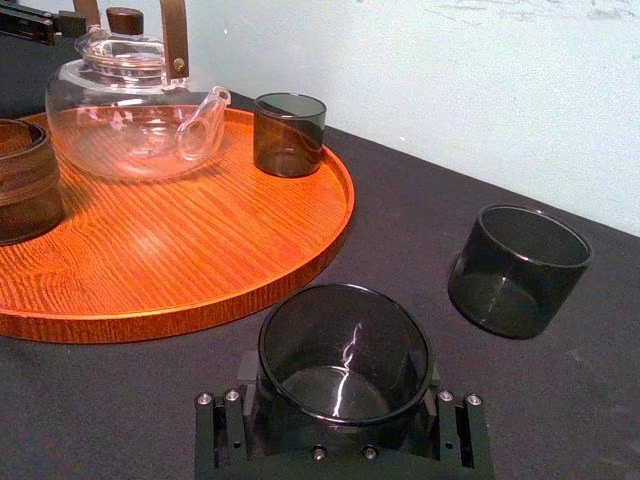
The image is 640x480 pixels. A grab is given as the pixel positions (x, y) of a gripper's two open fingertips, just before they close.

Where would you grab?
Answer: [[450, 240], [587, 303]]

